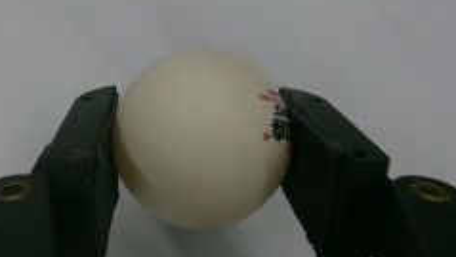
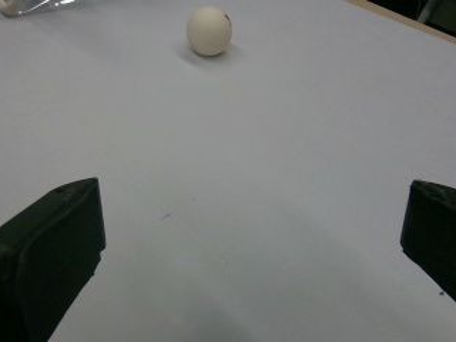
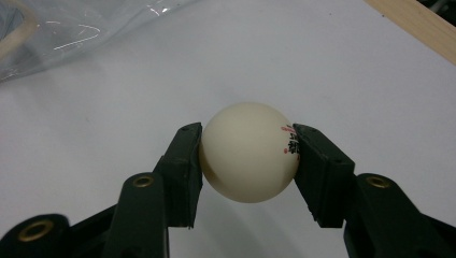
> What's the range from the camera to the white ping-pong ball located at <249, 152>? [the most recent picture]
around 81 millimeters
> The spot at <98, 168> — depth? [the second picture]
around 186 millimeters
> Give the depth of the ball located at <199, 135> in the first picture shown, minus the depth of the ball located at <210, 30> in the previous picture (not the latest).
-177 millimeters
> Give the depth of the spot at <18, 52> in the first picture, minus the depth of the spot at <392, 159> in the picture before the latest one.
-85 millimeters
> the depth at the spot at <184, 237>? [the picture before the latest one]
around 164 millimeters
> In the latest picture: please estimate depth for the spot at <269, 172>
around 82 millimeters
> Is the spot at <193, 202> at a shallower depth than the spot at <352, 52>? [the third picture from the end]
yep
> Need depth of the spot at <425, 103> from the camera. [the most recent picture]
around 204 millimeters
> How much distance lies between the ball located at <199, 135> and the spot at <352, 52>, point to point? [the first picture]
around 106 millimeters
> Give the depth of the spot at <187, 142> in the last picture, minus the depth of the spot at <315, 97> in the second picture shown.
-173 millimeters
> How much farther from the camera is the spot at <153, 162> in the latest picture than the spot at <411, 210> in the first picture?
94 millimeters
